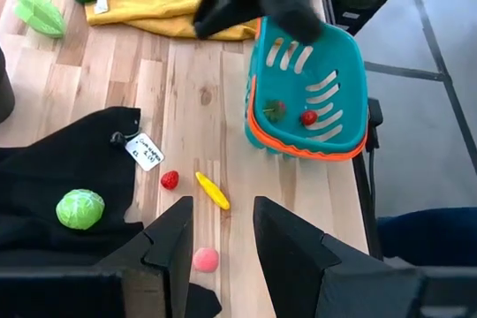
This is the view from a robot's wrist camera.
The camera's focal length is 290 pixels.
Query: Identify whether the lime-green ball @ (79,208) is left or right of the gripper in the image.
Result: Left.
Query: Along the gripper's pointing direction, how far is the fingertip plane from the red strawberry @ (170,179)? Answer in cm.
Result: 25.8 centimeters.
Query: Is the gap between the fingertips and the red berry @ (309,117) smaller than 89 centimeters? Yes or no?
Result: Yes.
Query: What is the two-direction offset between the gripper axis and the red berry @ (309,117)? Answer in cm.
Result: Right 16.4 centimeters, then down 3.7 centimeters.
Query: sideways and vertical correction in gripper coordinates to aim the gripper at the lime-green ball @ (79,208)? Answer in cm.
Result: Left 15.0 centimeters, then down 10.6 centimeters.
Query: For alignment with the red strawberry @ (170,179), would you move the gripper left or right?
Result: Left.
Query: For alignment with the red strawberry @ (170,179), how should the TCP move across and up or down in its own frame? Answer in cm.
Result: Left 5.5 centimeters, then down 10.0 centimeters.
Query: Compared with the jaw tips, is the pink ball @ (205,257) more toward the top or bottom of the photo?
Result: Bottom.
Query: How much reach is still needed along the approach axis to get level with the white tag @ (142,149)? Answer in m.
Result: 0.295 meters.
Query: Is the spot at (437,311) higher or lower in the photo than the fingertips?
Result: Lower.
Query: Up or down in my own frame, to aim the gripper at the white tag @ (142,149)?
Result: Down.
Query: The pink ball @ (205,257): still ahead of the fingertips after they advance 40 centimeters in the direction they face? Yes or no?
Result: No.
